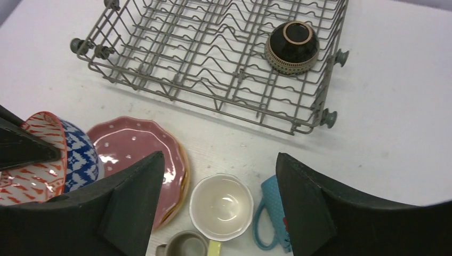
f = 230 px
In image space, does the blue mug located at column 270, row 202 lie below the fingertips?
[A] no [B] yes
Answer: [B]
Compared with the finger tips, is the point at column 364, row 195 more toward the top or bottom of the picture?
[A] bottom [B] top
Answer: [A]
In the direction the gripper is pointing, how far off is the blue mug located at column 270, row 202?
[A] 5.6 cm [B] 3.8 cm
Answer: [A]
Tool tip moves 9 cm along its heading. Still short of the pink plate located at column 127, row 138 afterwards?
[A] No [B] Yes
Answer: [B]
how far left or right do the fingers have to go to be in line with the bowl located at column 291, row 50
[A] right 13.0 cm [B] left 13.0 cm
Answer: [A]
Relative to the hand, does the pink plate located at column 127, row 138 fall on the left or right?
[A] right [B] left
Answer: [B]
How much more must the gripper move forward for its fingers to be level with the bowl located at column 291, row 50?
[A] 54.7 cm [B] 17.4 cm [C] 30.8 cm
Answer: [C]
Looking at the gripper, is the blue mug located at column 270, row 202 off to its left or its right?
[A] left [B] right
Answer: [B]
